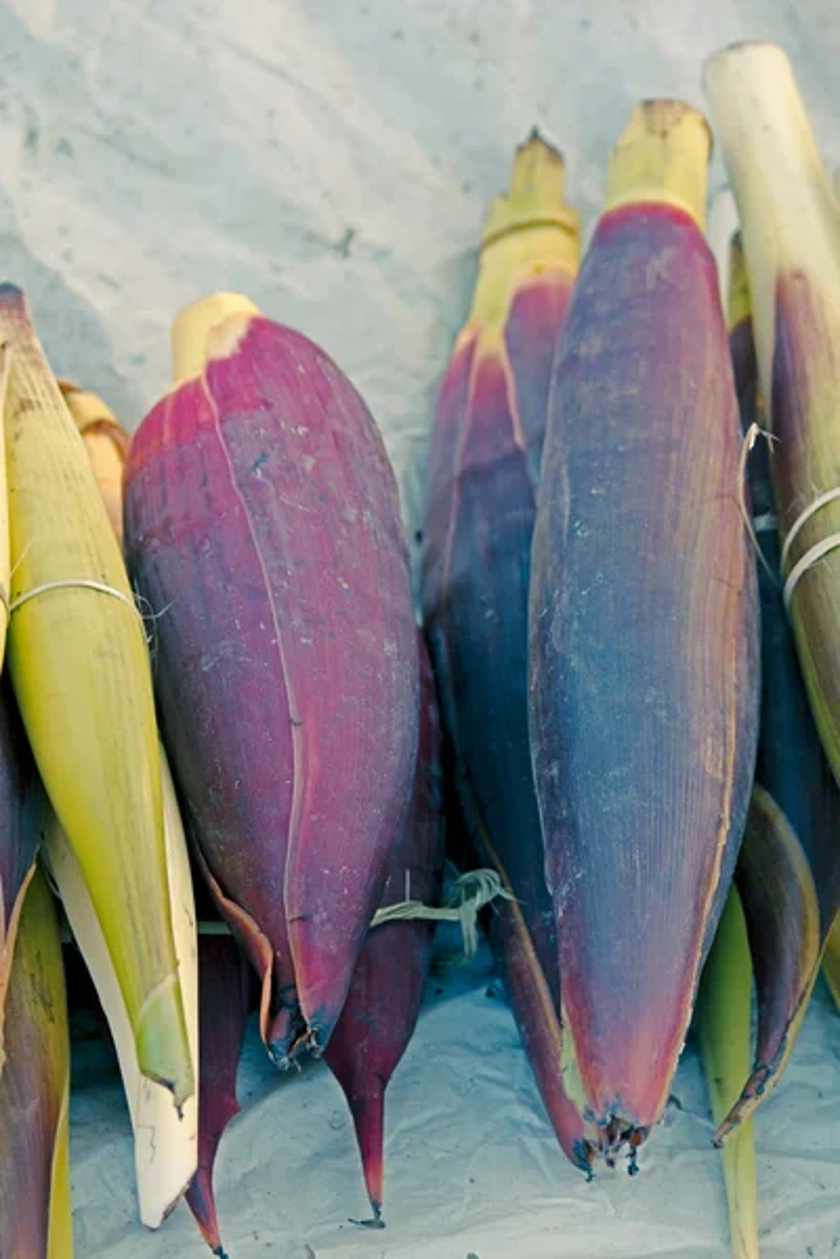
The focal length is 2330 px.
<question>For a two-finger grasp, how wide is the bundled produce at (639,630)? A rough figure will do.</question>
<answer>5 cm</answer>
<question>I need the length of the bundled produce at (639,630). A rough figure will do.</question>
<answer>25 cm</answer>
